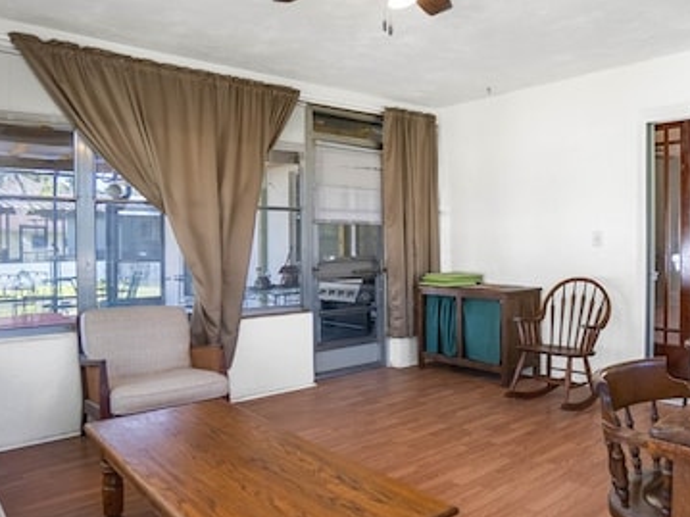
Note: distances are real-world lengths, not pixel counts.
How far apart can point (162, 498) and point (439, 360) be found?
3.55 meters

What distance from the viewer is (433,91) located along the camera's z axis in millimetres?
4899

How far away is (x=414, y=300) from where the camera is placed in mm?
5171

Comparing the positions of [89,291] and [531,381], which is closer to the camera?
[89,291]

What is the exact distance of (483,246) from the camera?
5233 millimetres

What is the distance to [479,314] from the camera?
4664 mm

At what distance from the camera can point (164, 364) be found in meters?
3.56

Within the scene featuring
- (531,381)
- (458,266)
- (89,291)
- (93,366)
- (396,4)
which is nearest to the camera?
(396,4)

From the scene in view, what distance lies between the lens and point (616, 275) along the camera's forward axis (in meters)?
4.16

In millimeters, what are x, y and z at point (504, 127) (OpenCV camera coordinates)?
(1508, -1228, 4964)

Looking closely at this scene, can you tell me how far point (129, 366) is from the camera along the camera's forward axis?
11.4ft

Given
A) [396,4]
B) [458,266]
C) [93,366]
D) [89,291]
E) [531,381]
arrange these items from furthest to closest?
[458,266], [531,381], [89,291], [93,366], [396,4]

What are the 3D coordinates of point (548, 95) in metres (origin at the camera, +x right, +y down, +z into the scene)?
(1.79, -1.43, 4.59)

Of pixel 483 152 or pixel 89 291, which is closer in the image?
pixel 89 291

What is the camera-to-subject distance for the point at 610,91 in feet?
13.6

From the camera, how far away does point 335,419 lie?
3745mm

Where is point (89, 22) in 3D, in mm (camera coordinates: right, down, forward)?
(-1526, -1437, 3493)

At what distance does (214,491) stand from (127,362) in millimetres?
1932

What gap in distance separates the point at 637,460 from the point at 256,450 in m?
1.32

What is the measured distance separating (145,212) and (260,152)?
93 centimetres

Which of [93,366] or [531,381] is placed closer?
[93,366]

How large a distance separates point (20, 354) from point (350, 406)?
2103 millimetres

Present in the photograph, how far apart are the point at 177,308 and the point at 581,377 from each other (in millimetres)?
3219
